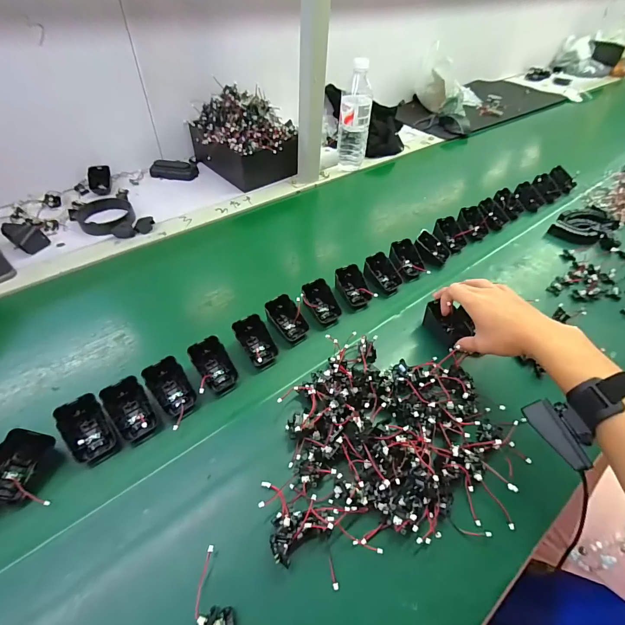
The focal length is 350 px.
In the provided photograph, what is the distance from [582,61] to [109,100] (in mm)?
2096

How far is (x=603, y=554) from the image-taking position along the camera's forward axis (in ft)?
1.461

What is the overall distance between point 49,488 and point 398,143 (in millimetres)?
1013

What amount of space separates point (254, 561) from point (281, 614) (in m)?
0.048

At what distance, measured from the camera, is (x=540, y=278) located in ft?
2.039

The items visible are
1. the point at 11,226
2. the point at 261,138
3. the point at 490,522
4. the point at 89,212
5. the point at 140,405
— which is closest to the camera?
the point at 490,522

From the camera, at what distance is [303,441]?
0.401 metres

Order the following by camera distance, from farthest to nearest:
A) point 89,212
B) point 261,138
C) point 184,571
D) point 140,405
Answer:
point 261,138 → point 89,212 → point 140,405 → point 184,571

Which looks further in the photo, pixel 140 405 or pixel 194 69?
pixel 194 69

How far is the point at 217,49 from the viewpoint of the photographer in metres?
0.762

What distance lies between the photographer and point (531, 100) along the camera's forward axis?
1.377m

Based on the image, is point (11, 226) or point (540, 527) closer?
point (540, 527)

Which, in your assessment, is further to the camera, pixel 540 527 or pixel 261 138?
pixel 261 138

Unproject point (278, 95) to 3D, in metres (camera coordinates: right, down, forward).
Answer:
(-0.084, -0.531, 0.849)

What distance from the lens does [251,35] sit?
76.6 centimetres

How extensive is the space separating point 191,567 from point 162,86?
2.858 feet

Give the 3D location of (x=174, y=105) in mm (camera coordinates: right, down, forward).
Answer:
(-314, -471, 788)

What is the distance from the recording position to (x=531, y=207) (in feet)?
2.565

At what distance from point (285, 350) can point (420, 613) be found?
32.1cm

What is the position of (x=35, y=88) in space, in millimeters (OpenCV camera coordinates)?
(-506, -410, 632)

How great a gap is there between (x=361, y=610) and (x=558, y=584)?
62.5cm

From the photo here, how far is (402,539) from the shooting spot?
352 millimetres

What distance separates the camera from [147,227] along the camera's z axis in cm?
66.0
